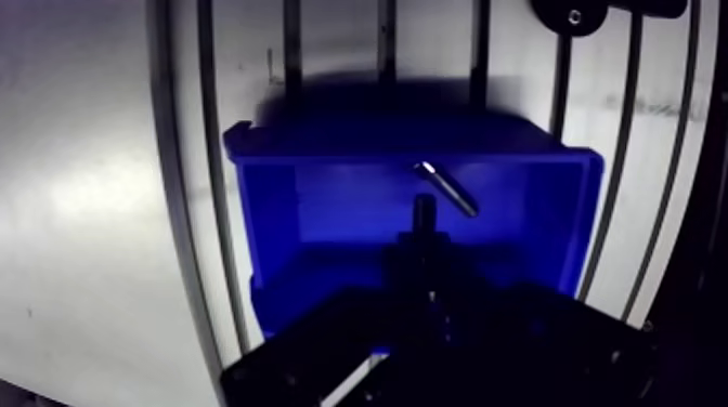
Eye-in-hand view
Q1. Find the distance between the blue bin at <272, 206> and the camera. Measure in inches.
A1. 8.8 in

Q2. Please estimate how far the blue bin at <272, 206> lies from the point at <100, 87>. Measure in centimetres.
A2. 13.2 cm

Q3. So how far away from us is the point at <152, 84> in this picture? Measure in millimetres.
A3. 213 mm

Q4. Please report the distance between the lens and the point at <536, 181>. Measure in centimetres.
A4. 21.1 cm

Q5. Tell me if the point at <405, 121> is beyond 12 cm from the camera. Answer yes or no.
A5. Yes

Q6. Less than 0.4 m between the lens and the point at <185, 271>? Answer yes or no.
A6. Yes

